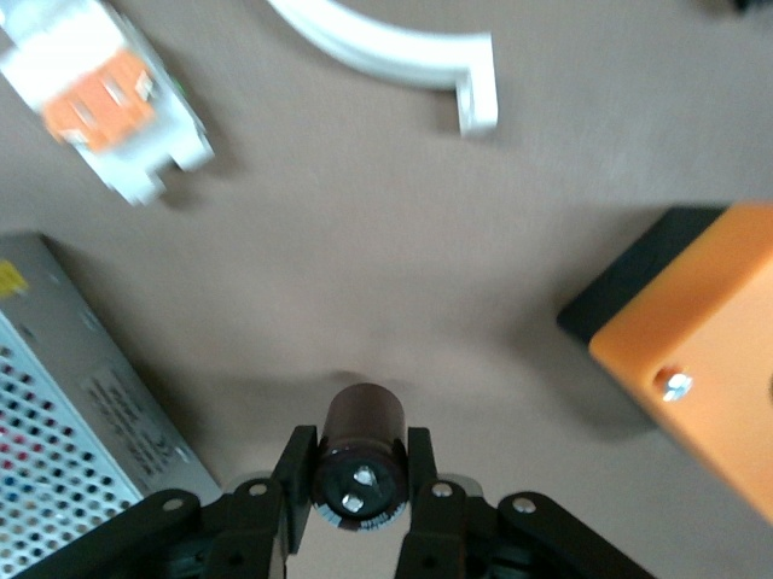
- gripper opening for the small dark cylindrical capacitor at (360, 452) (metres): 0.03
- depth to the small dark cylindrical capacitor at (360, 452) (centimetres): 14
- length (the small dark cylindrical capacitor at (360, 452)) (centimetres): 5
